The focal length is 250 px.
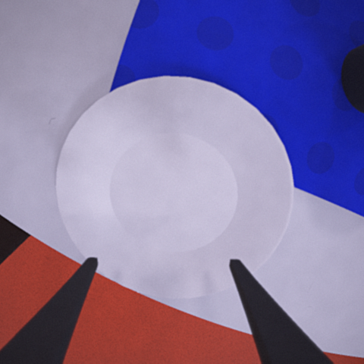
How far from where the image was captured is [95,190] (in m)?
0.179

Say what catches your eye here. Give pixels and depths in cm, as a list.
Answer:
- plate [175, 187]: 18.0 cm

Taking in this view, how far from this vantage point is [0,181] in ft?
0.636

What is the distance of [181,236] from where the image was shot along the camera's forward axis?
0.193m

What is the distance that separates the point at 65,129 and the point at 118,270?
12.0 cm

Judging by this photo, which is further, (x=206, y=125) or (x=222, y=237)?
(x=222, y=237)

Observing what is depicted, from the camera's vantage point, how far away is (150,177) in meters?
0.179

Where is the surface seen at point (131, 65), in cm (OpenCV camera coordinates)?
(-3.4, -8.0, 15.6)

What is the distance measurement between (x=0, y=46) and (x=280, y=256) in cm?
30.4

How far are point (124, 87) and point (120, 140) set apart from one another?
1.55 inches

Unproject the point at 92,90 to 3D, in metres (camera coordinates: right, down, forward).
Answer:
(-0.064, -0.066, 0.165)

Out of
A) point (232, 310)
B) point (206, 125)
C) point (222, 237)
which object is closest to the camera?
point (206, 125)

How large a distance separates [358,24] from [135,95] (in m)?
0.179

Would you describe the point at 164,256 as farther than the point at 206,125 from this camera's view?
Yes

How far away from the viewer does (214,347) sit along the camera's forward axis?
1.130 m

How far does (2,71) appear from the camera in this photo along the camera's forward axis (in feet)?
0.524

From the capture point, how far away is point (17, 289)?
1.096 metres

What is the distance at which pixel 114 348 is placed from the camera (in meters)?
1.192
